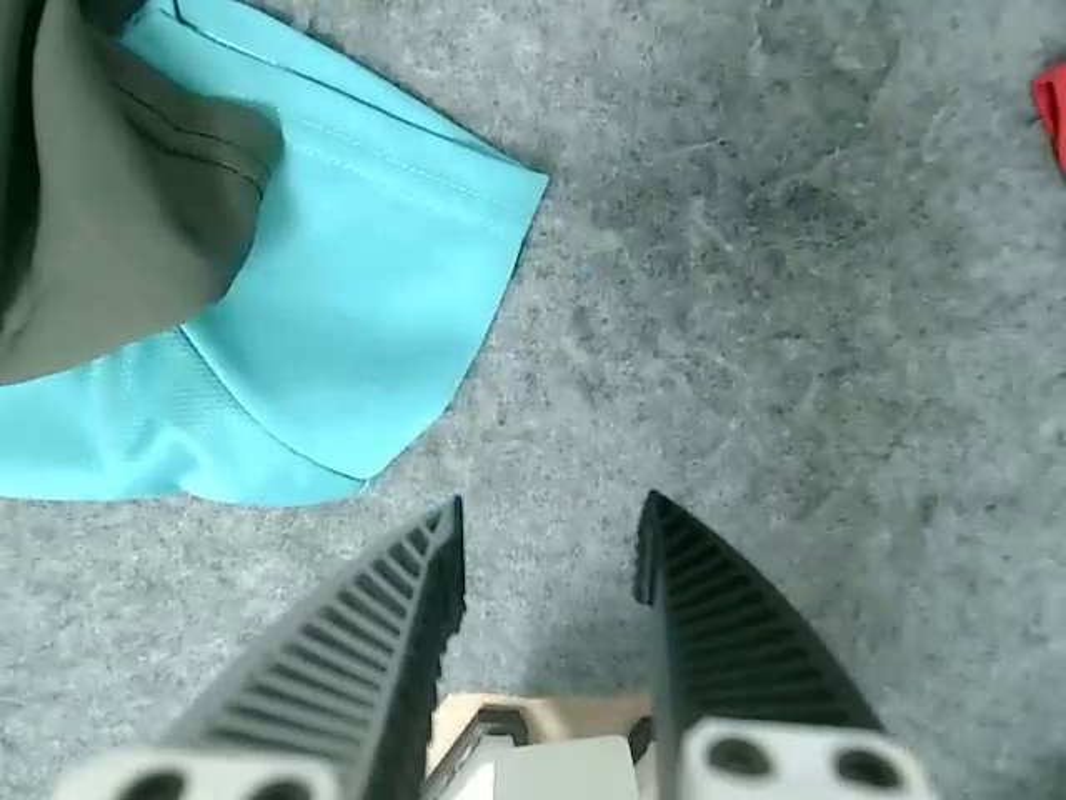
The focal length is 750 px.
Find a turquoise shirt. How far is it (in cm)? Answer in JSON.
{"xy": [352, 284], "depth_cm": 20.4}
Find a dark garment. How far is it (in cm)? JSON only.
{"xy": [100, 185], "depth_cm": 16.5}
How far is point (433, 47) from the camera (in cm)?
19.8
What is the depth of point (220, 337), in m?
0.198
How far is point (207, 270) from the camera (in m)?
0.171
